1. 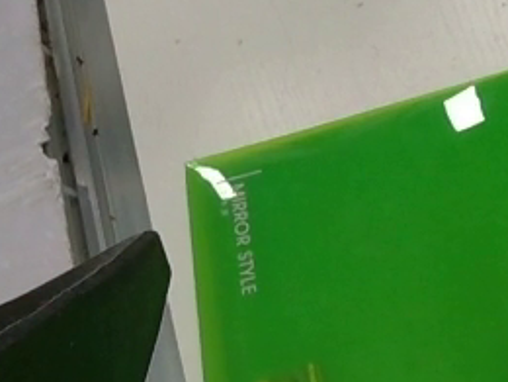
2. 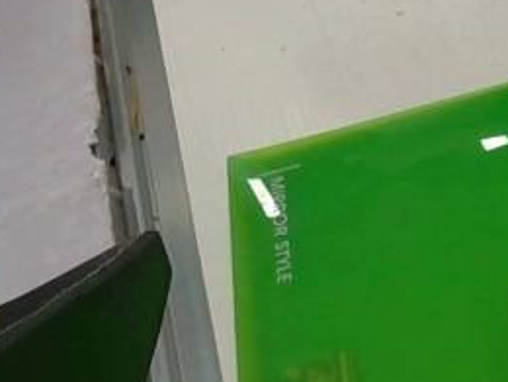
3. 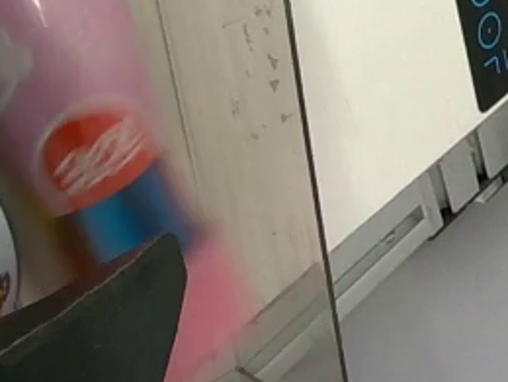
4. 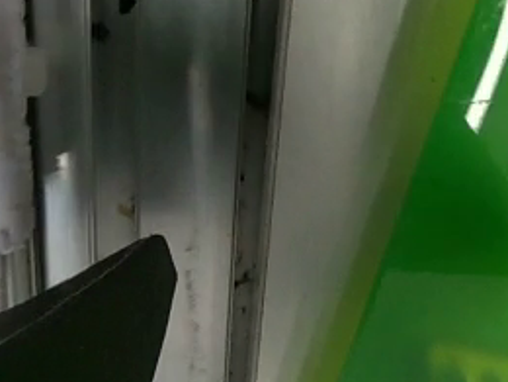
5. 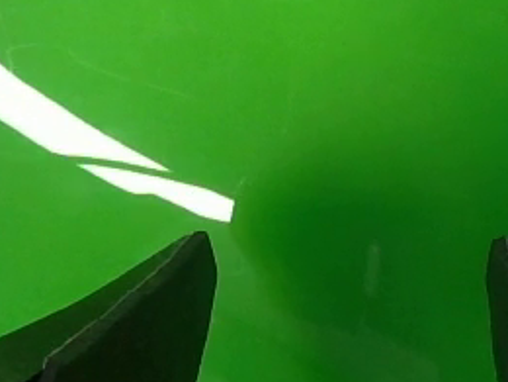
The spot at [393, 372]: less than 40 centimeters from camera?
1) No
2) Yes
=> 2)
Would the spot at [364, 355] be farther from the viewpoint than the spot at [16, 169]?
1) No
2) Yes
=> 1)
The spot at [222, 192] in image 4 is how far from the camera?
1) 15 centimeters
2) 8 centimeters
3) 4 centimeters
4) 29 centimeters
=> 1)
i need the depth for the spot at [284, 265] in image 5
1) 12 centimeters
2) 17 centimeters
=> 2)
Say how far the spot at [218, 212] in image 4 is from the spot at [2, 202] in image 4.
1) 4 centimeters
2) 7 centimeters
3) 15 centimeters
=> 1)
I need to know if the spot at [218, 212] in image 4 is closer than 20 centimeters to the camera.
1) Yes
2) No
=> 1)
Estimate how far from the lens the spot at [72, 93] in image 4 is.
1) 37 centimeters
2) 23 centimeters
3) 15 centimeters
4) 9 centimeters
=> 3)
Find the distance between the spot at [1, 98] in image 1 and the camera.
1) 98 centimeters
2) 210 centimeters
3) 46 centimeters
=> 3)
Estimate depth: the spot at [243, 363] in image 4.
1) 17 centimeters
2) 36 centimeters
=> 1)
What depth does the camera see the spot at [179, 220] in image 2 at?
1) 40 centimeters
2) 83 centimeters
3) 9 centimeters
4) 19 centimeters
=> 1)
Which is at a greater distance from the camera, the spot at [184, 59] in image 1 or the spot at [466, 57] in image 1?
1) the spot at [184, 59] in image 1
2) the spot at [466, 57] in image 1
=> 1)
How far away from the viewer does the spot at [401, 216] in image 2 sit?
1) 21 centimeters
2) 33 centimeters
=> 2)
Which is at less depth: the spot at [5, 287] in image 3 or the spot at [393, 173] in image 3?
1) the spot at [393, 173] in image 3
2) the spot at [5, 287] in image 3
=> 2)
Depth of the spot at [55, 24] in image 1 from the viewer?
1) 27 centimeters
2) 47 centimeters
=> 2)
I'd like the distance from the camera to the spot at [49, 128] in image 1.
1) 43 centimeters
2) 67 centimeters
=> 1)
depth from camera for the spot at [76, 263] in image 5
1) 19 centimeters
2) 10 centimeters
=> 1)
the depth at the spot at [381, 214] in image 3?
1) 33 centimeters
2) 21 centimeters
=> 1)
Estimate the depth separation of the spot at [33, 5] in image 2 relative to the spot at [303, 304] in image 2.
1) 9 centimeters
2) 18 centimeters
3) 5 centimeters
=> 2)
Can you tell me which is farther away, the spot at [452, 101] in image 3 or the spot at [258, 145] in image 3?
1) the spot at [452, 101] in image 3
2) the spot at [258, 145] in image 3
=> 1)
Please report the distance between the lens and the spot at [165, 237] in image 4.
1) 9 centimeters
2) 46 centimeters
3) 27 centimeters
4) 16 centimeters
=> 4)
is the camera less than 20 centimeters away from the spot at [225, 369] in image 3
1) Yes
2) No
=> 2)
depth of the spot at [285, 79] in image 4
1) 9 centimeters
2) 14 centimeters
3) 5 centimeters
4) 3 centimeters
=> 2)
